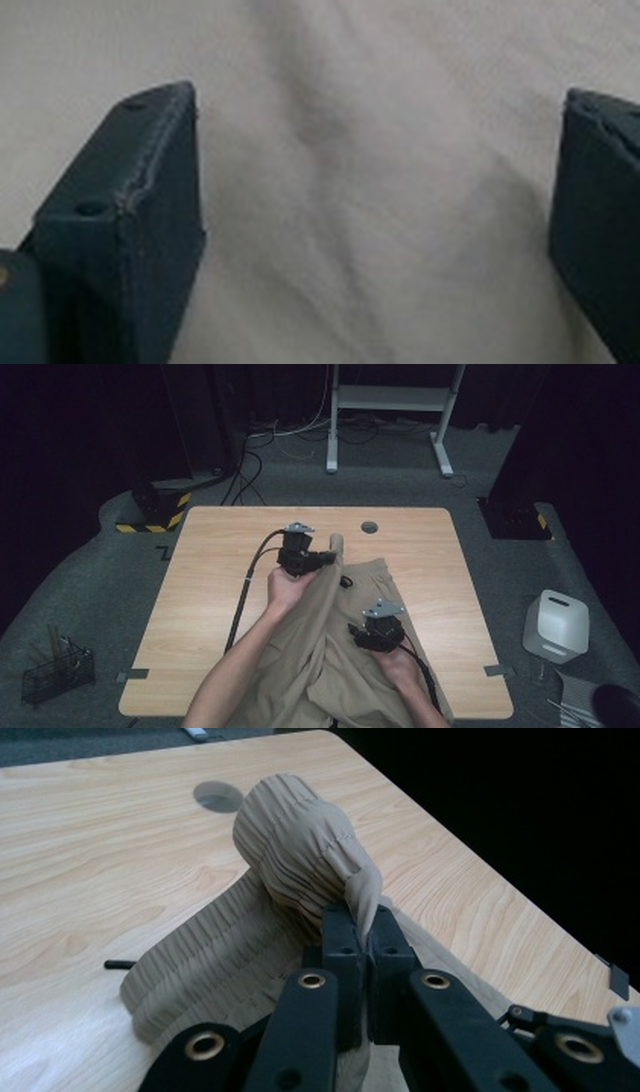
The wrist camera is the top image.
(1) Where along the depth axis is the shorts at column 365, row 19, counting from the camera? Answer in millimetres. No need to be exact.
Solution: Approximately 146 millimeters.
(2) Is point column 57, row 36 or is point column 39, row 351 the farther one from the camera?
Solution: That's point column 57, row 36.
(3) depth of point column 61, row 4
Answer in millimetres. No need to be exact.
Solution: It's about 147 millimeters away.
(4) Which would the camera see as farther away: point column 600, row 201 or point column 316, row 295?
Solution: Point column 316, row 295 is farther.
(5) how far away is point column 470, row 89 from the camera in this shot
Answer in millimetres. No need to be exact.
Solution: Roughly 138 millimeters from the viewpoint.
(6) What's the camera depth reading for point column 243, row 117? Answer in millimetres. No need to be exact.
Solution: I'd say 133 millimeters.
